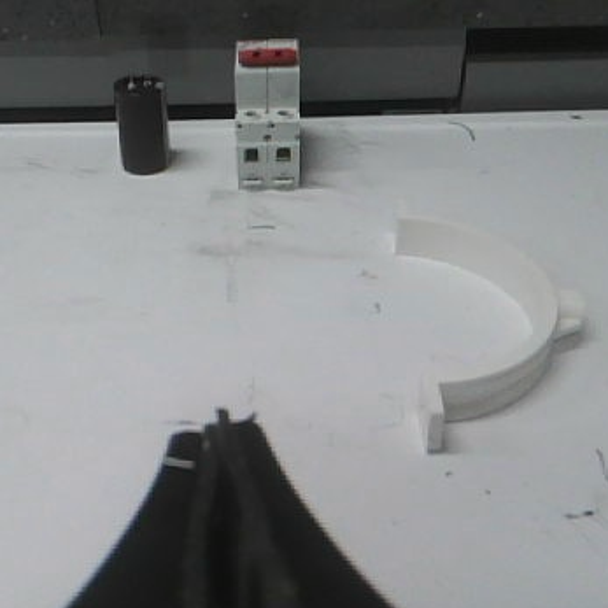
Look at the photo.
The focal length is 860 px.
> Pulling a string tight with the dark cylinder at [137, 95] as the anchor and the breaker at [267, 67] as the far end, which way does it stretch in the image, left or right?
right
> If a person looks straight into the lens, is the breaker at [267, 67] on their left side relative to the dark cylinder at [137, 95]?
yes
